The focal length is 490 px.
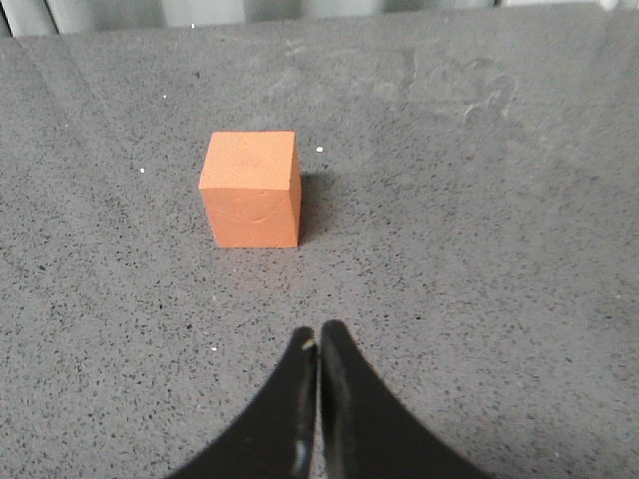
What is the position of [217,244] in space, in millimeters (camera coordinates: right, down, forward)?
(-73, 13, 363)

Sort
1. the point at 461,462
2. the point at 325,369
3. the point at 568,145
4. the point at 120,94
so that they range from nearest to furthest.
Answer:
1. the point at 461,462
2. the point at 325,369
3. the point at 568,145
4. the point at 120,94

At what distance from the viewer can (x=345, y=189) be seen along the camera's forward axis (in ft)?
1.31

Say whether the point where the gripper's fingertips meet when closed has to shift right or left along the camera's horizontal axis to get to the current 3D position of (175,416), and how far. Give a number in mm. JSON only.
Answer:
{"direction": "left", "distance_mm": 84}

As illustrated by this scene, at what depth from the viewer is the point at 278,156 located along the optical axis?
33.5 cm

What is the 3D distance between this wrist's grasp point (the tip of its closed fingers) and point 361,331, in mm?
200

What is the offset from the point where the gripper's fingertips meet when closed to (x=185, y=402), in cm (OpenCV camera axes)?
(-7.9, 7.0, 17.2)

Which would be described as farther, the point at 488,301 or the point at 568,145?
the point at 568,145

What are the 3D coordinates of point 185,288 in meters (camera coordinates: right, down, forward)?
(-0.091, 0.042, 0.342)

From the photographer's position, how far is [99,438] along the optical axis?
0.910 ft

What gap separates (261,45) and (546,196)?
13.70 inches

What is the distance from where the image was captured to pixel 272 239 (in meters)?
0.35

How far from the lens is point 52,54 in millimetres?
564

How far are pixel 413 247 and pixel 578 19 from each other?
15.51 inches

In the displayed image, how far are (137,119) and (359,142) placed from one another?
21.6 centimetres

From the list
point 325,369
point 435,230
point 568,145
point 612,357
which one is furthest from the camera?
point 568,145

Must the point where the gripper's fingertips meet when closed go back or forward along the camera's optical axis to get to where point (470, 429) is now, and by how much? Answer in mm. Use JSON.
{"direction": "forward", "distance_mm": 154}

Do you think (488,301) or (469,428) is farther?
(488,301)

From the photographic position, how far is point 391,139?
437 mm

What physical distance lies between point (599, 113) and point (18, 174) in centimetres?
51.6

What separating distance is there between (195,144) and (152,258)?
0.13 m

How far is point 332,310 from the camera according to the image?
32.4 centimetres

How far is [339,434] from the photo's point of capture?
7.5cm

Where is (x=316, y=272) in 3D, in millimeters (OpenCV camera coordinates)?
(0, 32, 345)

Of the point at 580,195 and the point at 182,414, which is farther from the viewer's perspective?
the point at 580,195

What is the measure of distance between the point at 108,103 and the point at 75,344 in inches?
10.73

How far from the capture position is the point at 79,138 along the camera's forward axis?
46.1 centimetres
